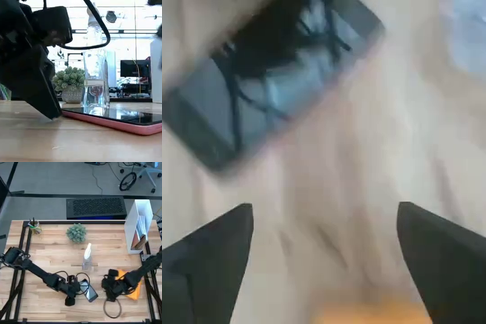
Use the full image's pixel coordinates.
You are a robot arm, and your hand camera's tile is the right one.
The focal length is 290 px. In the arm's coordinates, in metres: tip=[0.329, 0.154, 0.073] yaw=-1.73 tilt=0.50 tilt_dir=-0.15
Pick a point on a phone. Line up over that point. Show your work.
Phone: at (268, 81)
Where the gripper would land: (315, 209)
Offset right in the image ≈ -0.030 m
Offset up in the image ≈ 0.083 m
Image right, in the arm's axes = (cos(yaw), sin(yaw)) = (cos(-1.73), sin(-1.73)) = (-0.159, -0.987)
Image up, in the arm's axes = (-sin(yaw), cos(yaw)) = (0.987, -0.159)
Move = offset right × image right + offset up × image up = -0.030 × (-0.159, -0.987) + 0.083 × (0.987, -0.159) = (0.087, 0.016) m
Target = tip + move = (0.329, 0.154) + (0.087, 0.016) = (0.416, 0.170) m
Distance to move = √(0.087² + 0.016²) = 0.088 m
Lined up already (within 0.02 m)? 0.088 ≥ 0.02, so no
